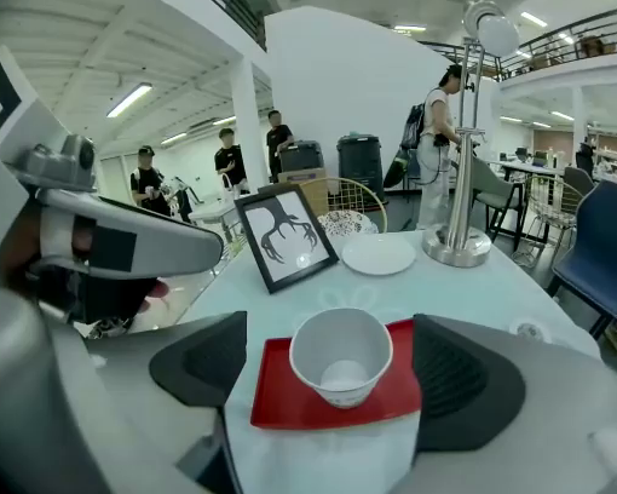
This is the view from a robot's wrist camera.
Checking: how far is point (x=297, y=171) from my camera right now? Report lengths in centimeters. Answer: 221.0 cm
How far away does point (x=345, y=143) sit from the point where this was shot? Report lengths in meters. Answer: 2.071 m
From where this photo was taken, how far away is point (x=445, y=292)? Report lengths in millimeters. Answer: 242 mm
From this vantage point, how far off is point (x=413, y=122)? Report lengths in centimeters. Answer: 116.9 cm
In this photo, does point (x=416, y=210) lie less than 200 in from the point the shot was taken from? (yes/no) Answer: yes
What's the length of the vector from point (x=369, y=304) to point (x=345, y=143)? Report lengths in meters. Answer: 2.314 m
